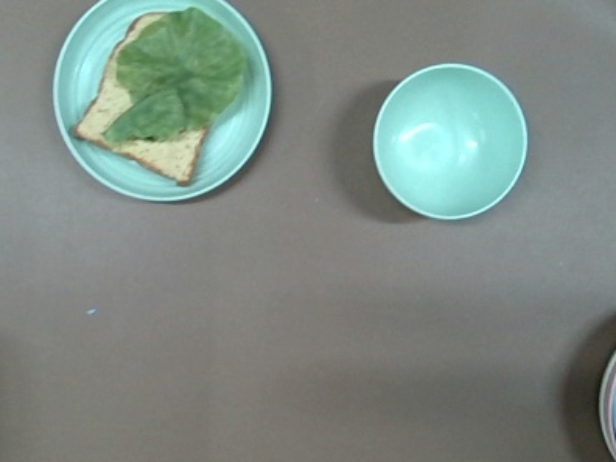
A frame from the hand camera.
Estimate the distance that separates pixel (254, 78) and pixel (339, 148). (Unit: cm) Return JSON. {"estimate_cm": 10.4}
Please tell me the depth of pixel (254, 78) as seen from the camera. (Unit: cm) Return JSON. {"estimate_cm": 57.2}
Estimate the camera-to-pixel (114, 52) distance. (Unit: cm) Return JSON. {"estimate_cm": 55.4}
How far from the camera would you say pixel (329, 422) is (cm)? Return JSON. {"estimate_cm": 58.2}
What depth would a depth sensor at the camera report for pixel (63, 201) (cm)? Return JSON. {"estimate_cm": 56.1}
